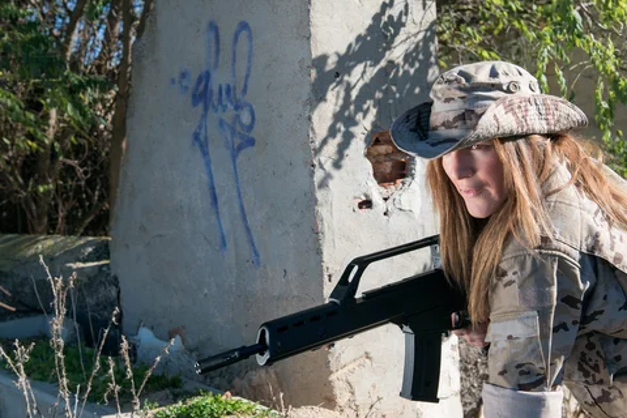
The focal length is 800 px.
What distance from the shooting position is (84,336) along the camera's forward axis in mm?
4297

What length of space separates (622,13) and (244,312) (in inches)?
86.6

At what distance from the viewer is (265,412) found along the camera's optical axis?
2844 mm

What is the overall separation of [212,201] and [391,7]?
1.12m

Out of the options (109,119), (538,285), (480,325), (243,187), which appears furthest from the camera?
(109,119)

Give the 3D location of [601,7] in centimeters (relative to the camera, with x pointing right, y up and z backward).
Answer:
(142, 99, -389)

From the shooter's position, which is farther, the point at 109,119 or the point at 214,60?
the point at 109,119

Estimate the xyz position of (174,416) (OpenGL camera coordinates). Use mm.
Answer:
(-500, -744, -2906)

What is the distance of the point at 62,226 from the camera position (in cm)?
623

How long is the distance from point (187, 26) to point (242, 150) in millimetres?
699

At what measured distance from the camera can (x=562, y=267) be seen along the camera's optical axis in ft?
5.48

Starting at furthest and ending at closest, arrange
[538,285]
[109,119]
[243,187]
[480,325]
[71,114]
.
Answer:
1. [109,119]
2. [71,114]
3. [243,187]
4. [480,325]
5. [538,285]

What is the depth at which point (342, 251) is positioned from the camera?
3037 mm

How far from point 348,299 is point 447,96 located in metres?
0.59

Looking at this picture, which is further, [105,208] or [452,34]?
[105,208]

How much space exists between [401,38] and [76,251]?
228 cm

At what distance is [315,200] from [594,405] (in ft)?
4.44

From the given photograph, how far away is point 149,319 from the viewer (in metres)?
3.92

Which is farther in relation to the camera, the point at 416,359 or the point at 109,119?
the point at 109,119

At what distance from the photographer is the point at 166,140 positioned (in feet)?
12.3

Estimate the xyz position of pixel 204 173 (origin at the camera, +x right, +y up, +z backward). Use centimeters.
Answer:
(-48, 16, -353)

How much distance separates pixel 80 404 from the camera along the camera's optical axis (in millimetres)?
3269

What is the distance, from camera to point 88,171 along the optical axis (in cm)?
650
